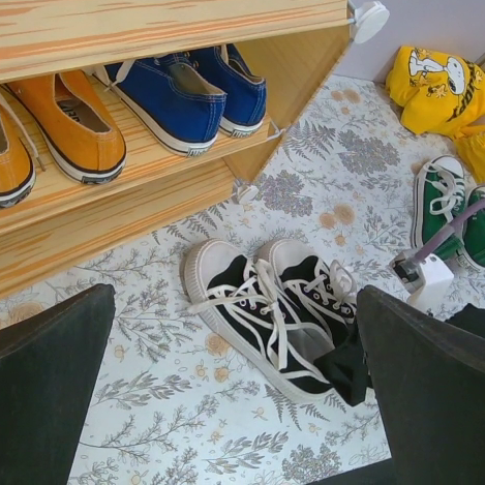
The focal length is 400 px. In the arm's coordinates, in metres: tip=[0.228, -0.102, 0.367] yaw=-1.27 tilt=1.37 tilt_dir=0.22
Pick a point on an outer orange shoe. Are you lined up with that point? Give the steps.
Outer orange shoe: pixel (83, 138)
Going straight down, the gripper lands at: (125, 397)
Gap right in the picture ≈ -0.079 m
Gap up in the picture ≈ 0.175 m
Picture right, in the arm's axes = (cos(yaw), sin(yaw)) = (cos(-1.27), sin(-1.27)) = (0.296, -0.955)
Picture up, in the arm's axes = (-sin(yaw), cos(yaw)) = (0.955, 0.296)
Move = gap right × picture right + gap up × picture up = -0.079 × (0.296, -0.955) + 0.175 × (0.955, 0.296) = (0.144, 0.127) m
Target = tip + move = (0.228, -0.102) + (0.144, 0.127) = (0.372, 0.025) m
Length of the move = √(0.144² + 0.127²) = 0.192 m
Lined up (within 0.02 m)? 0.192 ≥ 0.02, so no
